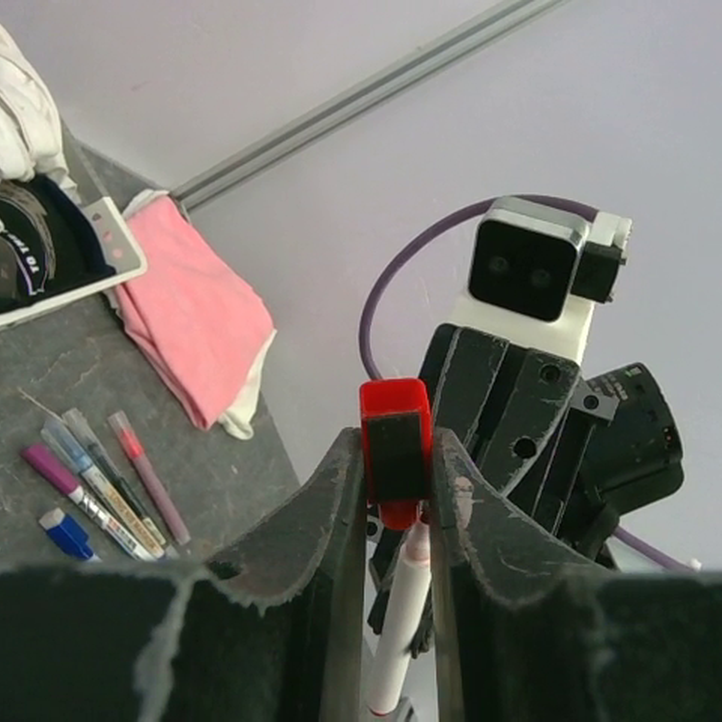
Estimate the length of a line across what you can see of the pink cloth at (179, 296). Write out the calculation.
Actual size ≈ 18.6 cm
Opposite edges: (136, 238), (244, 384)
Apparent size = sqrt((244 - 136)^2 + (384 - 238)^2) = 182 px
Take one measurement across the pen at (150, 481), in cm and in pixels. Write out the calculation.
Actual size ≈ 11.9 cm
Opposite edges: (114, 413), (184, 543)
Apparent size = sqrt((184 - 114)^2 + (543 - 413)^2) = 148 px
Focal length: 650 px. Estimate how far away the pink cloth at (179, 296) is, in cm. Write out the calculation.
Distance = focal length * actual size / apparent size = 650 * 18.6 / 182 = 66.4 cm
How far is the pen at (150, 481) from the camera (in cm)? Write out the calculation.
Distance = focal length * actual size / apparent size = 650 * 11.9 / 148 = 52.3 cm
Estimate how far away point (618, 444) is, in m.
0.326
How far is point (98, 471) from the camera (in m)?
0.464
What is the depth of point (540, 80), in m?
0.820
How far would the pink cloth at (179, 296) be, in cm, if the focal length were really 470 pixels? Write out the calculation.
Distance = focal length * actual size / apparent size = 470 * 18.6 / 182 = 48.0 cm
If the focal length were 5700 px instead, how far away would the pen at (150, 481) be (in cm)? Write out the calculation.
Distance = focal length * actual size / apparent size = 5700 * 11.9 / 148 = 458.3 cm
